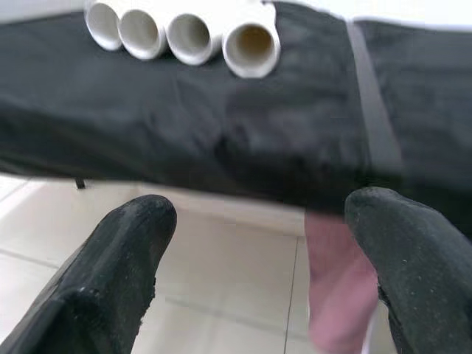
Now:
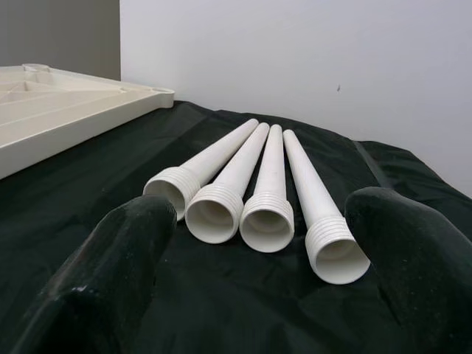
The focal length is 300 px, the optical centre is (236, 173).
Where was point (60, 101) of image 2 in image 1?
out of view
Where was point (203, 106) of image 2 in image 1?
out of view
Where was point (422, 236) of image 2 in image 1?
on the gripper
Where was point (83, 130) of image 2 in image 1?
out of view
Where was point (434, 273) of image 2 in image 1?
on the gripper
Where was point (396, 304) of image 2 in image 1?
on the gripper
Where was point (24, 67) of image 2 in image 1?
out of view
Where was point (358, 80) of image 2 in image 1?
out of view
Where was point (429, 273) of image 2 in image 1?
on the gripper
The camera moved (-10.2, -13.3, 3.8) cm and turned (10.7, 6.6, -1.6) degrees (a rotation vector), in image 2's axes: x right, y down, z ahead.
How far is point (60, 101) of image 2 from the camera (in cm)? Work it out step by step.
Same point in image 1: out of view, so can't triangulate
Estimated depth ≈ 53.8 cm
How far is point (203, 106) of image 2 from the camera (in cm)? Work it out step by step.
Same point in image 1: out of view, so can't triangulate
Estimated depth ≈ 76.3 cm
